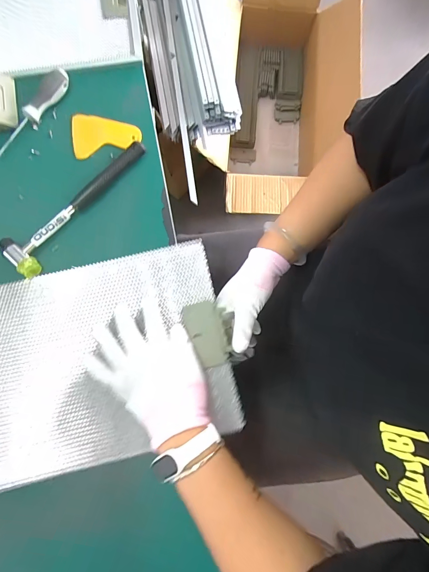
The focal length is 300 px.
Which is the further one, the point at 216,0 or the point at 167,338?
the point at 216,0

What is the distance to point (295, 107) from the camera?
1066mm

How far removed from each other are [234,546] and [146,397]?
0.16 meters

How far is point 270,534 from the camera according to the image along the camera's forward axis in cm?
27.9

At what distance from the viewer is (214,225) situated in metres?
1.27

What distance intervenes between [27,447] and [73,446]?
0.06m

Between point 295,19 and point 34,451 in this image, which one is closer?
point 34,451

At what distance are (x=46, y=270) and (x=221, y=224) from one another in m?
0.94

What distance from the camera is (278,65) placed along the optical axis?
1065 millimetres

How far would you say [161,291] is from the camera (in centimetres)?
41.0

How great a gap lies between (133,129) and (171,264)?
0.22 meters

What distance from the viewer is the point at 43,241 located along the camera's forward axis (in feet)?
1.35

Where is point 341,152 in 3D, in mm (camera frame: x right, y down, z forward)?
(167, -176, 397)

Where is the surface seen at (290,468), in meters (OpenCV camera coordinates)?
(0.126, 0.304, 0.501)

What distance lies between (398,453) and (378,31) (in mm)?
1558

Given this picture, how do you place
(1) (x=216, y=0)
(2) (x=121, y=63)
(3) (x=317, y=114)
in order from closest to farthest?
(2) (x=121, y=63), (1) (x=216, y=0), (3) (x=317, y=114)

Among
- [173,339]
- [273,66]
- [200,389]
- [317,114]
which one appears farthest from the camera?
[317,114]

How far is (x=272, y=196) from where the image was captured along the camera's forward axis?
2.694 feet

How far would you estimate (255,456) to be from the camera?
0.50 metres

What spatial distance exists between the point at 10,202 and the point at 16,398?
10.47 inches

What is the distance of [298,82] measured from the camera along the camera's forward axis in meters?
1.07

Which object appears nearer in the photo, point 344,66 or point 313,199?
point 313,199

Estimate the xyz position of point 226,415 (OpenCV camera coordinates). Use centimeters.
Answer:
(1.6, 16.3, 38.1)
